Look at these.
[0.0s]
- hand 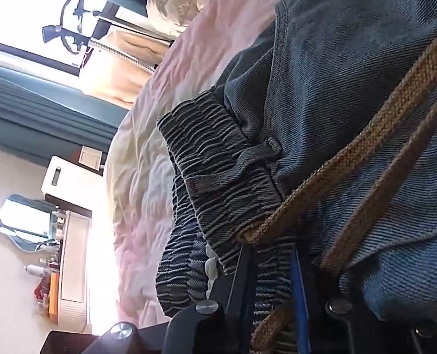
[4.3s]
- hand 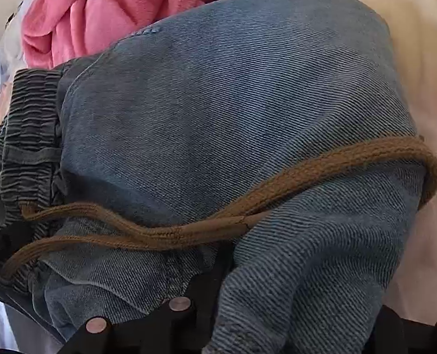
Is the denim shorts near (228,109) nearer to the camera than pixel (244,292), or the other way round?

pixel (244,292)

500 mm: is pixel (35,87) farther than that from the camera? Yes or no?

No

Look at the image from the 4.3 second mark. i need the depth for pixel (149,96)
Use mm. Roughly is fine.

155

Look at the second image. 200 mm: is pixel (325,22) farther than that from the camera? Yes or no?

No

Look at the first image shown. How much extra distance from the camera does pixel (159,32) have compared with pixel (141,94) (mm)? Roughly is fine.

549

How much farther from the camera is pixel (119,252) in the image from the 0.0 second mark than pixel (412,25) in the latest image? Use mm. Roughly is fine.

354

